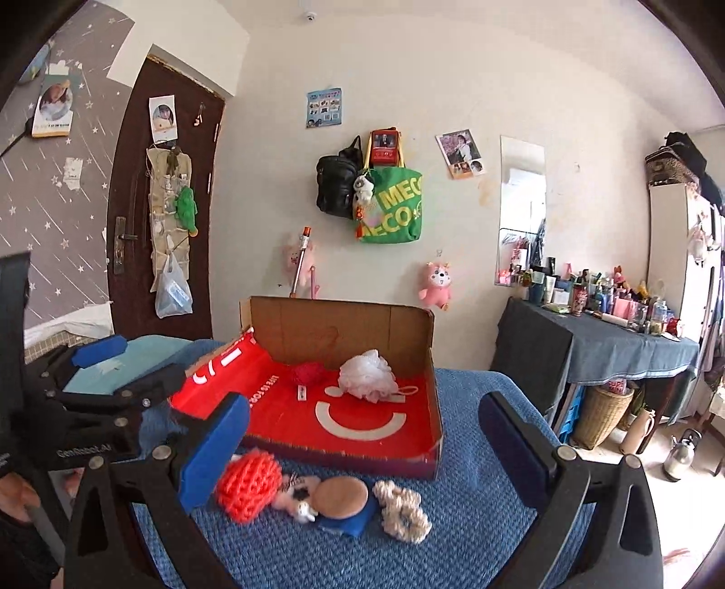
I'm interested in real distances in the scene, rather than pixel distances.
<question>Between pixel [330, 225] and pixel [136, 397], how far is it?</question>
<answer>144.1 cm</answer>
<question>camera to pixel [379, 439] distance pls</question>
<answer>34.1 cm</answer>
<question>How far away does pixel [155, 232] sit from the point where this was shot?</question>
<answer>104.2 cm</answer>
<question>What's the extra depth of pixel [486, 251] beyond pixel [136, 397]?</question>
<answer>126.6 cm</answer>
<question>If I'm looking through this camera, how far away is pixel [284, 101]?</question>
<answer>128.4 cm</answer>
